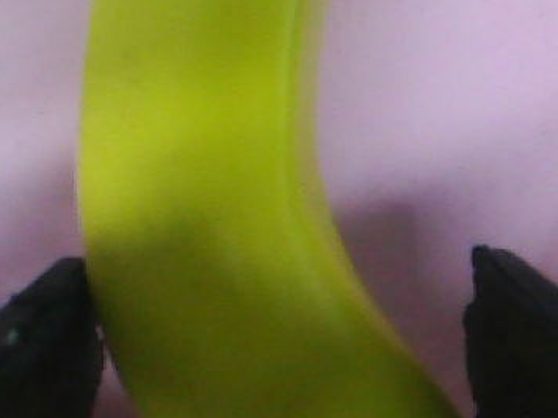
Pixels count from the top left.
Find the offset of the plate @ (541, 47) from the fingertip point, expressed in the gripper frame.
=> 5.5 centimetres right, 3.1 centimetres up and 5.8 centimetres forward, relative to the hand.
